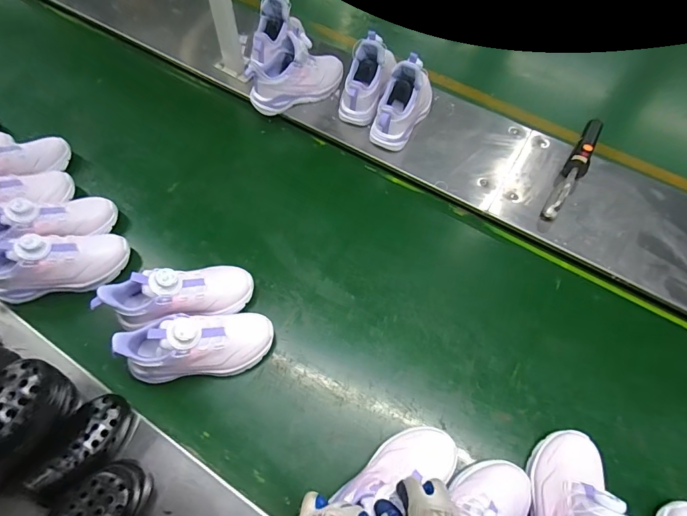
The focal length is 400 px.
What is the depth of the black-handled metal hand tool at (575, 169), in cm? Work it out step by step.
Opposite edges: (602, 121), (546, 220)
True span across the view ≈ 20.8 cm
Span in the image = √((602 - 546)² + (220 - 121)²) = 114 px
Depth = focal length × true span / span in the image = 400 × 20.8 / 114 = 73.0 cm
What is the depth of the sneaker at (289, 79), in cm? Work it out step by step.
Opposite edges: (260, 113), (333, 55)
True span across the view ≈ 18.8 cm
Span in the image = √((333 - 260)² + (113 - 55)²) = 93 px
Depth = focal length × true span / span in the image = 400 × 18.8 / 93 = 80.9 cm
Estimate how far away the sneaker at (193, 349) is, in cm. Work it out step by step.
Opposite edges: (112, 352), (274, 334)
True span across the view ≈ 22.9 cm
Span in the image = √((274 - 112)² + (352 - 334)²) = 163 px
Depth = focal length × true span / span in the image = 400 × 22.9 / 163 = 56.2 cm
